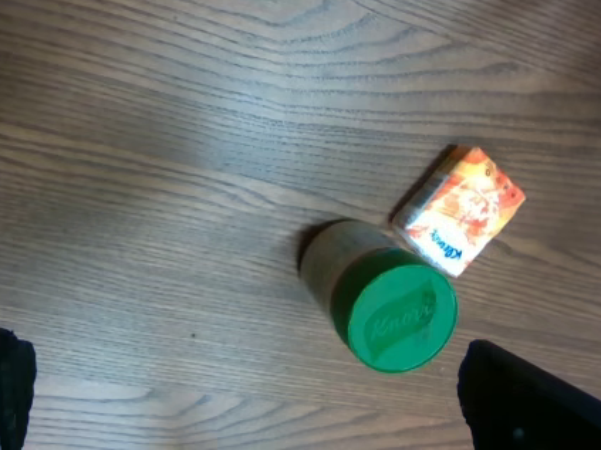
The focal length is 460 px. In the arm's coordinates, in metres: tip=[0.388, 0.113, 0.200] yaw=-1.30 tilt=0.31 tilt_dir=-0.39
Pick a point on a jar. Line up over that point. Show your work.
Jar: pixel (384, 294)
Where the gripper would land: (178, 180)
Offset right in the image ~ 0.103 m
Offset up in the image ~ -0.049 m
Image right, in the arm's axes = (cos(yaw), sin(yaw)) = (cos(-1.30), sin(-1.30)) = (0.267, -0.964)
Image up, in the arm's axes = (-sin(yaw), cos(yaw)) = (0.964, 0.267)
Move = offset right * image right + offset up * image up = 0.103 * (0.267, -0.964) + (-0.049) * (0.964, 0.267) = (-0.020, -0.112) m
New position = tip + move = (0.388, 0.113) + (-0.020, -0.112) = (0.368, 0.001) m
Distance to move = sqrt((-0.020)**2 + (-0.112)**2) = 0.114 m
Lined up already (within 0.02 m)? 0.114 >= 0.02, so no
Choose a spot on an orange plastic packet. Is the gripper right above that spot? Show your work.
Orange plastic packet: pixel (449, 220)
Where the gripper would land: (178, 180)
Offset right in the image ~ 0.177 m
Offset up in the image ~ -0.027 m
Image right, in the arm's axes = (cos(yaw), sin(yaw)) = (cos(-1.30), sin(-1.30)) = (0.267, -0.964)
Image up, in the arm's axes = (-sin(yaw), cos(yaw)) = (0.964, 0.267)
Move = offset right * image right + offset up * image up = 0.177 * (0.267, -0.964) + (-0.027) * (0.964, 0.267) = (0.021, -0.178) m
New position = tip + move = (0.388, 0.113) + (0.021, -0.178) = (0.409, -0.065) m
Distance to move = sqrt(0.021**2 + (-0.178)**2) = 0.179 m
Lined up (within 0.02 m)? 0.179 >= 0.02, so no
